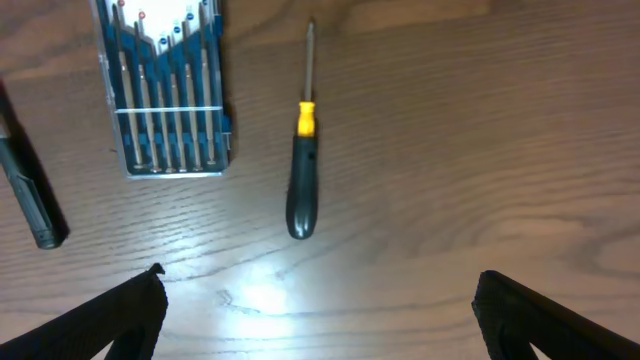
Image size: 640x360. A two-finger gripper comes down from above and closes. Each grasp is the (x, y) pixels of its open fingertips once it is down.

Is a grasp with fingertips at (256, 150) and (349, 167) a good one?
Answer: Yes

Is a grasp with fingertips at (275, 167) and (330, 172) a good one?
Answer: Yes

